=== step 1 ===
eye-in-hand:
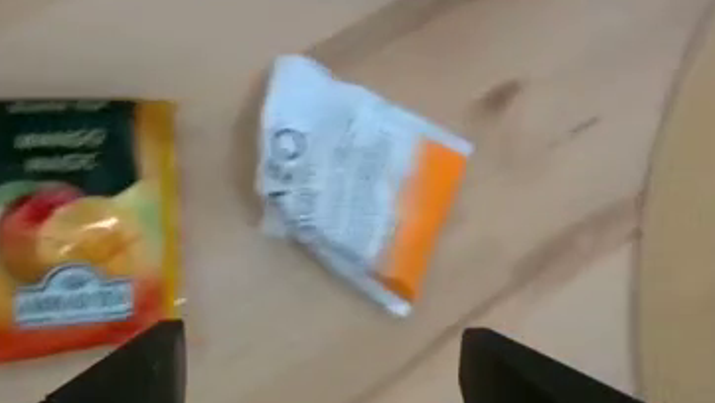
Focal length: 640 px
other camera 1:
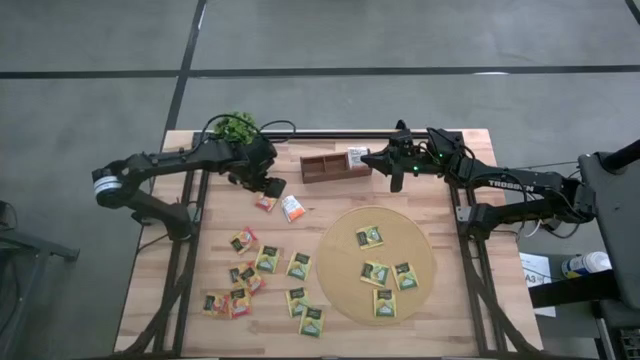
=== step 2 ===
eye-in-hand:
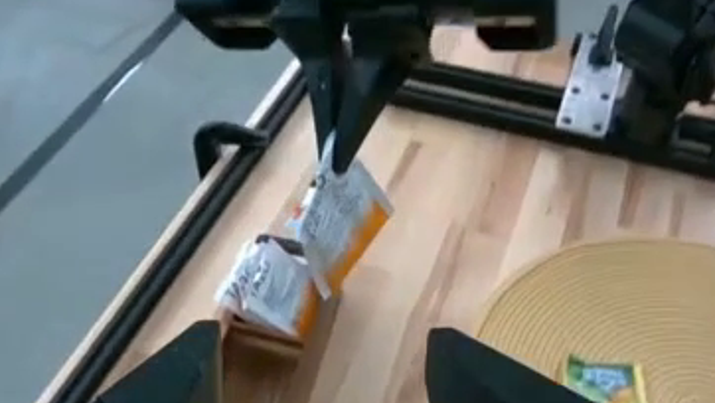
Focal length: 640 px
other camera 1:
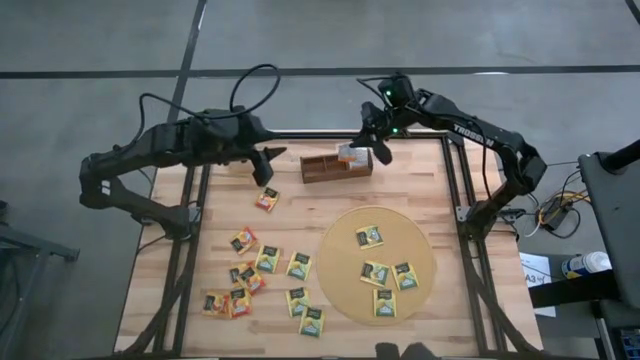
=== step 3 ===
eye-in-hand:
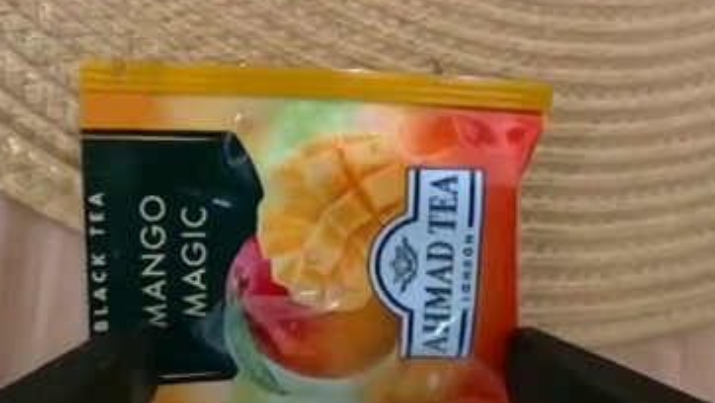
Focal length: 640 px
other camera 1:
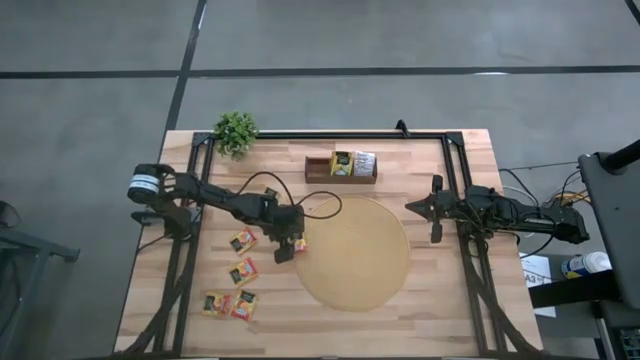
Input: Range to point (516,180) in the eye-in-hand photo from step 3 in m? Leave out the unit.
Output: 0.116
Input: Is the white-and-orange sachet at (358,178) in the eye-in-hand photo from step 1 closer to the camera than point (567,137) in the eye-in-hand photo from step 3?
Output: Nope.
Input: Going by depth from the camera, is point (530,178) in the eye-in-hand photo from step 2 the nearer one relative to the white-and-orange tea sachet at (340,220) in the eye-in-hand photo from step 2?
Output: Nope.
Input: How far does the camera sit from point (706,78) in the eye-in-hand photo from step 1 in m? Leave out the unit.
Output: 0.371
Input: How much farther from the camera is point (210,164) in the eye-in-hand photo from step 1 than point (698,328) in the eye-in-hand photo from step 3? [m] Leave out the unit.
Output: 0.080
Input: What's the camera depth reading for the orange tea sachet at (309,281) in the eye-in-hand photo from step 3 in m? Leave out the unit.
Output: 0.107
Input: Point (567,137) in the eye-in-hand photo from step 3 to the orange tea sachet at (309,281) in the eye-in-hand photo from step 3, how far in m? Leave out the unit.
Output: 0.080
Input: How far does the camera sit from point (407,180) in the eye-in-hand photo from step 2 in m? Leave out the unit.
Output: 0.827
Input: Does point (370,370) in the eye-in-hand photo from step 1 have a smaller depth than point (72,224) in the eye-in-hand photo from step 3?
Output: Nope.
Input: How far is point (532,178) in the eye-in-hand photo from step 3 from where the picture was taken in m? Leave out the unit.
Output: 0.153
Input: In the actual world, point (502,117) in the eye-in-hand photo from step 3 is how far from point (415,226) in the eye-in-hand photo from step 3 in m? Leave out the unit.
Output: 0.024
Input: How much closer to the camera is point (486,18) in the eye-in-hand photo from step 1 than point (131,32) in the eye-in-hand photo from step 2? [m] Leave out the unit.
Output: 2.606
